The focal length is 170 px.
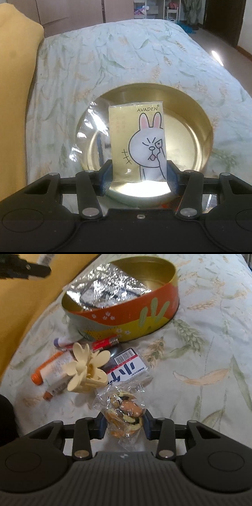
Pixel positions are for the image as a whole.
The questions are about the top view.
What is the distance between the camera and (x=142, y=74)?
533 mm

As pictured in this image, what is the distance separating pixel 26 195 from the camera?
6.5cm

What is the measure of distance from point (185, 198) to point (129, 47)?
26.83 inches

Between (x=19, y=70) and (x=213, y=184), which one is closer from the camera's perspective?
(x=213, y=184)

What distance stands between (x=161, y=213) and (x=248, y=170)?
1.189ft

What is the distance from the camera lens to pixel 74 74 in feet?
1.843

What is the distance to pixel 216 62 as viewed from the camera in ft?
1.882

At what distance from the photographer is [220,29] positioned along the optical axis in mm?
2050

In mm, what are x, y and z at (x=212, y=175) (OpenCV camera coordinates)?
(183, 107, 311)

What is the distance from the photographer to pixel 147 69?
54.7 centimetres

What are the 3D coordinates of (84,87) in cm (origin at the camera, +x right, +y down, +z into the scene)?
(-13.5, -12.2, 51.3)

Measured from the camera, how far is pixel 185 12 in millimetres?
2312

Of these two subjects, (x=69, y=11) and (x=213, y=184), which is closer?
(x=213, y=184)

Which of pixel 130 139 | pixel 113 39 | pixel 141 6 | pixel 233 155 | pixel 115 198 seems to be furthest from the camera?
pixel 141 6

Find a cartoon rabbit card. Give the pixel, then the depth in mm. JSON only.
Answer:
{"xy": [139, 141], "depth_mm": 134}

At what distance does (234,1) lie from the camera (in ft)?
4.849

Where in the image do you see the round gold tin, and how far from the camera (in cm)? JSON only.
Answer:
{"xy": [199, 121], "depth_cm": 34.9}

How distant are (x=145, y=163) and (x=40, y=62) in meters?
0.723

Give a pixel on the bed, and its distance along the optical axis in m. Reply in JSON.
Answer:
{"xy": [118, 56], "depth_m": 0.610}

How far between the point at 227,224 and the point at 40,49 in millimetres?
948
